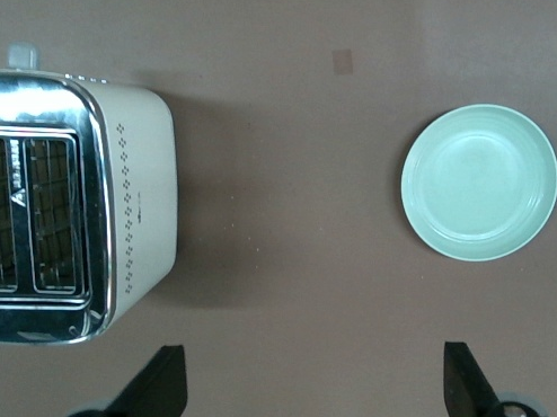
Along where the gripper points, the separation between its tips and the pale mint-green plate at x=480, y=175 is 40 cm.
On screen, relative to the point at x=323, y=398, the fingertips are higher.
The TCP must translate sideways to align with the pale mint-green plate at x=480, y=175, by 18 cm to the right.
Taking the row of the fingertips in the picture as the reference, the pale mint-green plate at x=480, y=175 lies above it.
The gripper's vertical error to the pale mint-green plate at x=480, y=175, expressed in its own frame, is 4 cm up.
